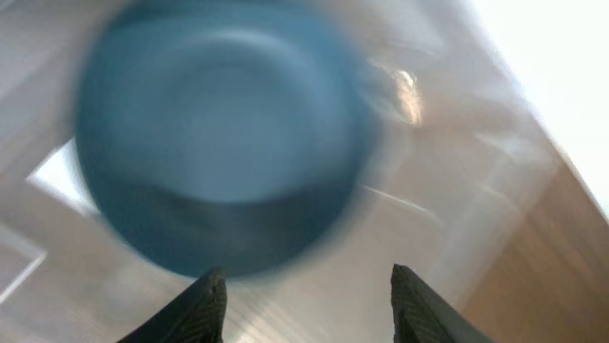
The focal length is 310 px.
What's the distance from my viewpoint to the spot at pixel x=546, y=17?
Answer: Roughly 313 mm from the viewpoint.
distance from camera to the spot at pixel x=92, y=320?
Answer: Looks like 229 mm.
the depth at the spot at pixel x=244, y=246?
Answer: The spot at pixel x=244, y=246 sits about 220 mm away.
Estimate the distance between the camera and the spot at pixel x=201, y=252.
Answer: It's about 202 mm away.
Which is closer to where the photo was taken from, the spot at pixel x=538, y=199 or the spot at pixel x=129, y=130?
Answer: The nearer one is the spot at pixel x=129, y=130.
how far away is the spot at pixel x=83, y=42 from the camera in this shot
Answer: Estimated at 220 mm.
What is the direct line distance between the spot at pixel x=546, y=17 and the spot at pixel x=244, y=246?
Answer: Approximately 372 mm.
